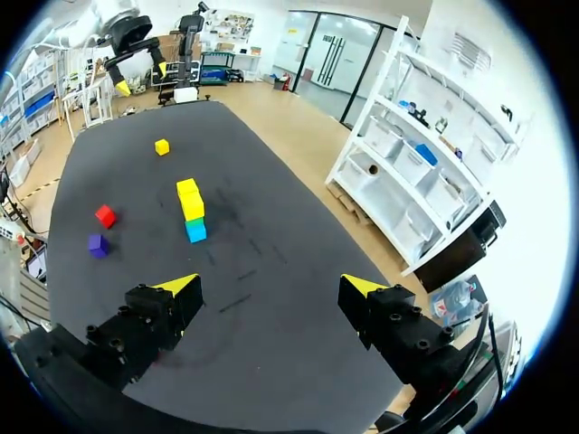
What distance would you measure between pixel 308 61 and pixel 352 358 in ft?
13.924

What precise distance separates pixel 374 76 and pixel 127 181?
3.393m

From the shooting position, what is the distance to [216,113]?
66.2 centimetres

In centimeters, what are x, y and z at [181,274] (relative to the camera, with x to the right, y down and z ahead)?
(-15.7, 10.5, 27.4)

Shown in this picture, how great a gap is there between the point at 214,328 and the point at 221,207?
238mm

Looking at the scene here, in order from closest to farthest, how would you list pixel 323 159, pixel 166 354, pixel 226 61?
pixel 166 354
pixel 323 159
pixel 226 61

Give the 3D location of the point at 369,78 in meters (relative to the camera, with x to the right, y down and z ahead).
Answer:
(1.501, -2.160, 2.290)

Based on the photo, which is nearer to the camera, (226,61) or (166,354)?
(166,354)

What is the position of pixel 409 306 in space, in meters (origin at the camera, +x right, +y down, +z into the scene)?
(0.058, 0.042, 0.061)

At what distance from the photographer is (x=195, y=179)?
0.417 m

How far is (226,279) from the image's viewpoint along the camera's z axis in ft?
0.959

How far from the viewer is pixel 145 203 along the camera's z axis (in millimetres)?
335

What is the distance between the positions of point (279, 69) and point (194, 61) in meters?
2.115

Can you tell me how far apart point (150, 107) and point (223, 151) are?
2.632 metres

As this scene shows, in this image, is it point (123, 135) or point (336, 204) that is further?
point (336, 204)

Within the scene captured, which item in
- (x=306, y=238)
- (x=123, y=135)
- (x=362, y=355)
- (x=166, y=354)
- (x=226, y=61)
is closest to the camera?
(x=166, y=354)

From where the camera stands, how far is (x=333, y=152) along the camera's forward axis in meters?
2.243

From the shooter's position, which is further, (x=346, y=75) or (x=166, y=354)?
(x=346, y=75)

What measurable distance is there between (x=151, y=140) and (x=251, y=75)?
160.32 inches

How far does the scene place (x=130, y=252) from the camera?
26.3 centimetres

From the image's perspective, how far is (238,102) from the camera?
2573mm

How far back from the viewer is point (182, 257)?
293 mm

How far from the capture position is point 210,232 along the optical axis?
34.1 cm
